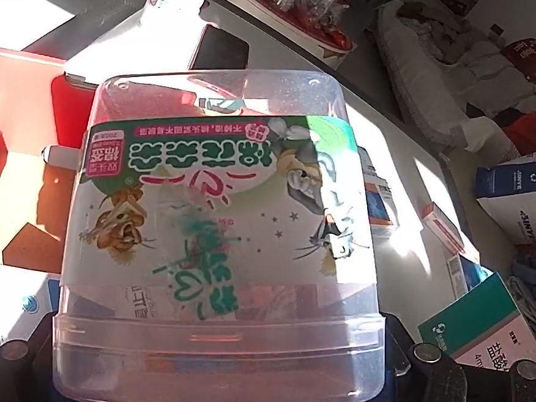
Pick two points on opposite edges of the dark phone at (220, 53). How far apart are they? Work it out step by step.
Actual size: about 7.6 cm
Edge pixels: (197, 45), (247, 64)
Size in the image = sqrt((247 - 197)^2 + (64 - 45)^2) = 53 px
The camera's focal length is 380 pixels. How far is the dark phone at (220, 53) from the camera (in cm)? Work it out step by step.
Depth = focal length * actual size / size in the image = 380 * 7.6 / 53 = 54.5 cm
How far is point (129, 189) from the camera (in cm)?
8.6
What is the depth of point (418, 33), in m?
2.95
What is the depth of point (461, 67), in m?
2.61
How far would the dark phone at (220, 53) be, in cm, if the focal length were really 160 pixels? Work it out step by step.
Depth = focal length * actual size / size in the image = 160 * 7.6 / 53 = 22.9 cm
